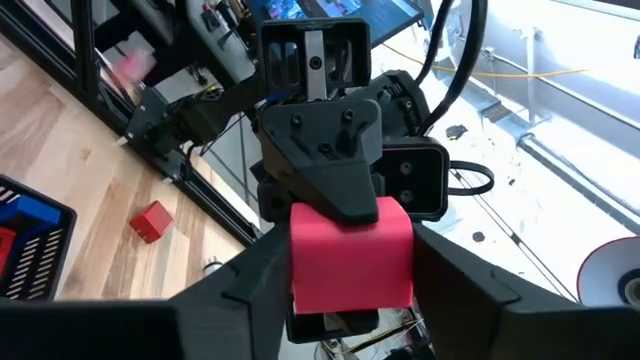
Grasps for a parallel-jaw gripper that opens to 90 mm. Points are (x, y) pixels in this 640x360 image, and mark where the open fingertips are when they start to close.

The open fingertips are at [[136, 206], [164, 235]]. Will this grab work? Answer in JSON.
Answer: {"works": true}

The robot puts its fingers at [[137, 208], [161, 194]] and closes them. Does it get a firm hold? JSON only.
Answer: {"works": false, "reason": "finger_hits_object"}

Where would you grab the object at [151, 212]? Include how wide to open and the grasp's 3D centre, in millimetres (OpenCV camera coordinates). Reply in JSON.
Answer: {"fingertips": [[129, 201], [165, 245]], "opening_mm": 87, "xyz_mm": [-269, 66, 506]}

